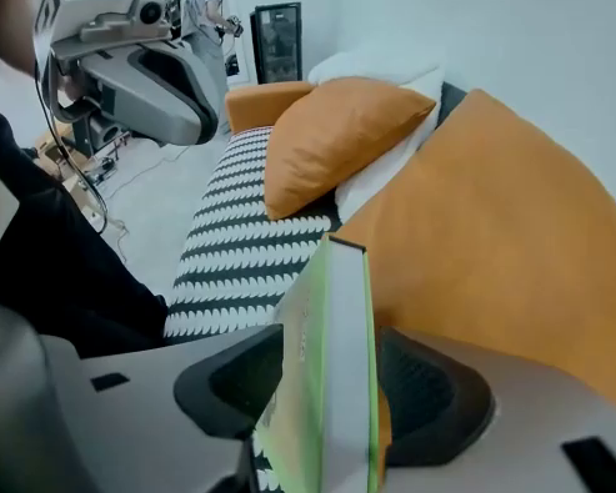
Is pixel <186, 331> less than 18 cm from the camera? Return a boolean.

False

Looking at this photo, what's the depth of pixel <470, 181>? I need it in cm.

About 14.2 cm.

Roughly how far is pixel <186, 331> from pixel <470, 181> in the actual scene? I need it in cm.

About 50.7 cm.

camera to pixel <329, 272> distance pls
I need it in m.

About 0.107 m.

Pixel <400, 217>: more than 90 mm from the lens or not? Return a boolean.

True

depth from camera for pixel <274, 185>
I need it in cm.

About 41.2 cm.

